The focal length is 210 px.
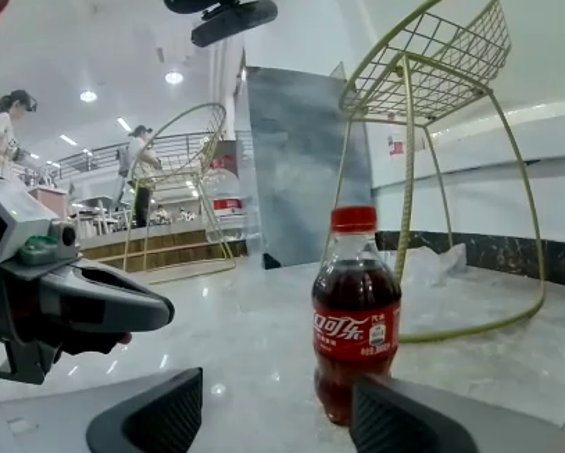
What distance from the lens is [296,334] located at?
26.3 centimetres

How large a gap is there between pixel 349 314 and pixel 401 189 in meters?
0.817

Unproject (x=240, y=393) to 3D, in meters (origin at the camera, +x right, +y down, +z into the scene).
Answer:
(-0.039, 0.152, 0.152)

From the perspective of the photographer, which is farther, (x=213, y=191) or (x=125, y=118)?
(x=125, y=118)

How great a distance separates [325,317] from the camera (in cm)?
11.7

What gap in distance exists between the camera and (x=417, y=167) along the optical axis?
27.07 inches

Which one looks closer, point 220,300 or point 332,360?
point 332,360

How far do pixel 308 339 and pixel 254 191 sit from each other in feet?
2.070

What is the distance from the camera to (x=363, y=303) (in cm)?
10.7

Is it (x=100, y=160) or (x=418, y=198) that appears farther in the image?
(x=100, y=160)

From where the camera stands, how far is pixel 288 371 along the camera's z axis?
0.597 ft

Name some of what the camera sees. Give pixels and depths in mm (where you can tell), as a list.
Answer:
- soda bottle (358, 317): 106 mm
- wire chair (432, 53)

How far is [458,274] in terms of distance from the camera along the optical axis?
0.436m

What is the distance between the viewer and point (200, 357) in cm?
21.5

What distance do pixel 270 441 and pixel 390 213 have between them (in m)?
0.890

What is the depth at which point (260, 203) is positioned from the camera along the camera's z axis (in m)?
0.747

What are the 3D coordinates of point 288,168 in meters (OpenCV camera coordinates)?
(0.021, -0.212, 0.779)

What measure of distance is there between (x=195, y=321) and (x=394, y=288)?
0.338 m
